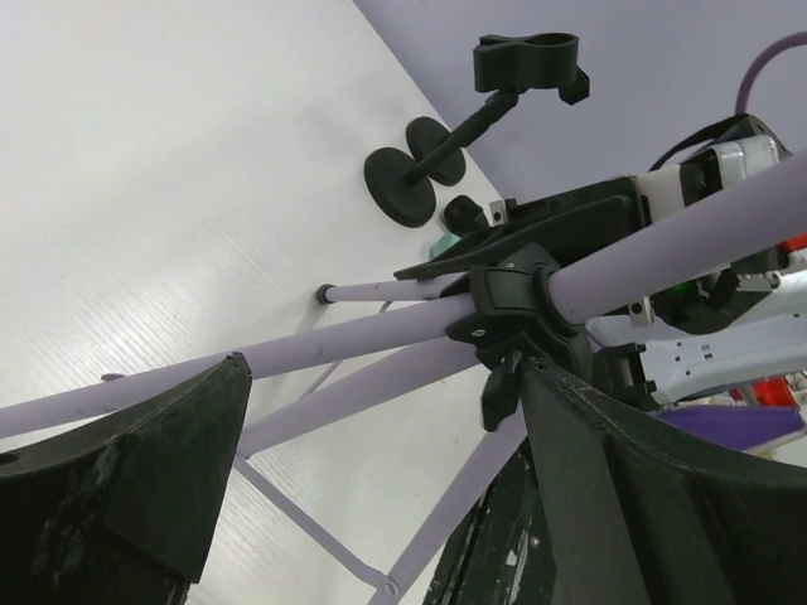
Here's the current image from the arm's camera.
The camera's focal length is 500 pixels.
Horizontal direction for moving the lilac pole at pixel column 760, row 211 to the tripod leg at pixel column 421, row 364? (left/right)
left
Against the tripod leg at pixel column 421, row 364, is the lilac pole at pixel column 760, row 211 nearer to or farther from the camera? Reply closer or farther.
closer
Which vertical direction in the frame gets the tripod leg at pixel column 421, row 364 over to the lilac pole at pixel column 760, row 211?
up
